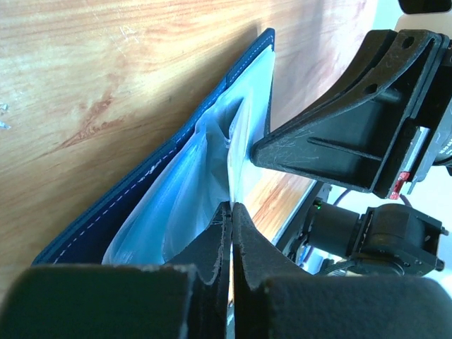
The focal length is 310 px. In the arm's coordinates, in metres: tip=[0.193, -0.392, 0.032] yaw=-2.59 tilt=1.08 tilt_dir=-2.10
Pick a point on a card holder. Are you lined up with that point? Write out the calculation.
Card holder: pixel (194, 174)
Where the gripper would land if it went straight down: (210, 201)
Error right in the image ~ -0.009 m
Error up in the image ~ 0.018 m
Image right, in the arm's axes = (cos(yaw), sin(yaw)) = (cos(-2.59), sin(-2.59)) = (-0.852, -0.524)
Image up, in the arm's axes = (-sin(yaw), cos(yaw)) = (0.524, -0.852)
Move = error right * image right + error up * image up = -0.009 * (-0.852, -0.524) + 0.018 * (0.524, -0.852) = (0.017, -0.011) m
Goal = tip + move = (0.193, -0.392) + (0.017, -0.011) = (0.210, -0.403) m
Length of the move = sqrt(0.017**2 + (-0.011)**2) = 0.02025 m
Lined up (within 0.02 m)? 0.02025 >= 0.02, so no
